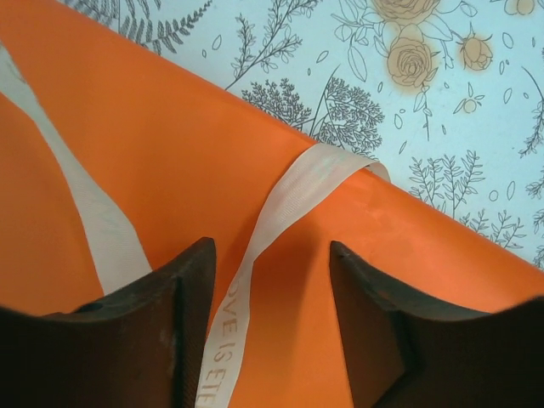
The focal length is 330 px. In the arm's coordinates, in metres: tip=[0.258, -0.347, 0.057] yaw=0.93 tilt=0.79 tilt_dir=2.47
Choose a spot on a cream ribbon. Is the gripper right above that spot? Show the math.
Cream ribbon: at (286, 200)
Going straight down, the gripper lands at: (271, 244)
Offset right in the picture: about 0.007 m
Offset up in the picture: about 0.020 m
Picture right, in the arm's axes = (cos(yaw), sin(yaw)) = (cos(0.93), sin(0.93)) = (0.598, 0.802)
Picture up, in the arm's axes = (-sin(yaw), cos(yaw)) = (-0.802, 0.598)
Move = offset right * picture right + offset up * picture up = 0.007 * (0.598, 0.802) + 0.020 * (-0.802, 0.598) = (-0.012, 0.018) m
Goal = tip + move = (0.258, -0.347) + (-0.012, 0.018) = (0.246, -0.329) m
Length of the move = sqrt((-0.012)^2 + 0.018^2) = 0.022 m
Lined up (within 0.02 m)? 0.022 >= 0.02, so no
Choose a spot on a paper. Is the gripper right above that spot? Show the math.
Paper: at (170, 170)
Going straight down, the gripper lands at: (271, 244)
Offset right in the picture: about -0.047 m
Offset up in the picture: about 0.034 m
Picture right, in the arm's axes = (cos(yaw), sin(yaw)) = (cos(0.93), sin(0.93)) = (0.598, 0.802)
Picture up, in the arm's axes = (-sin(yaw), cos(yaw)) = (-0.802, 0.598)
Move = offset right * picture right + offset up * picture up = -0.047 * (0.598, 0.802) + 0.034 * (-0.802, 0.598) = (-0.055, -0.017) m
Goal = tip + move = (0.258, -0.347) + (-0.055, -0.017) = (0.203, -0.364) m
Length of the move = sqrt((-0.055)^2 + (-0.017)^2) = 0.058 m
Lined up (within 0.02 m)? 0.058 >= 0.02, so no
